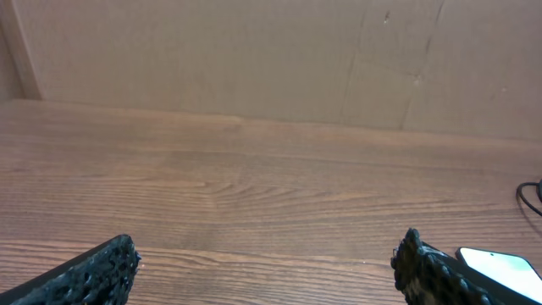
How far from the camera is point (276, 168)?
0.452 meters

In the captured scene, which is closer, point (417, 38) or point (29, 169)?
point (29, 169)

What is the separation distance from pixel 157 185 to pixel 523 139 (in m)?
0.807

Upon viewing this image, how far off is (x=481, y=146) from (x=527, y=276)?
0.379 metres

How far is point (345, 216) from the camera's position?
36.5 cm

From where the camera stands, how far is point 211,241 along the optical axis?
311 mm

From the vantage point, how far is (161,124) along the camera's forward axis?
21.82 inches

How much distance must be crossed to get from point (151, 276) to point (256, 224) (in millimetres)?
126

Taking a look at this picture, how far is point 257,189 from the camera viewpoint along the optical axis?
0.398m

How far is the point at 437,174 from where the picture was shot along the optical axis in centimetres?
47.6

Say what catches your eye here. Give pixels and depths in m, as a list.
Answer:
- brown cardboard wall [271,59]: 0.571 m

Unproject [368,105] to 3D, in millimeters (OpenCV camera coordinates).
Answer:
(217, -106, 615)

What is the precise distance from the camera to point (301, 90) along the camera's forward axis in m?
0.600

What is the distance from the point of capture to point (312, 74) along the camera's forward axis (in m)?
0.583

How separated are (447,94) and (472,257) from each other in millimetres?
415

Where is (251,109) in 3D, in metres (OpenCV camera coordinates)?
(-0.047, -0.097, 0.622)

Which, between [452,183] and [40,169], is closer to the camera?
[40,169]
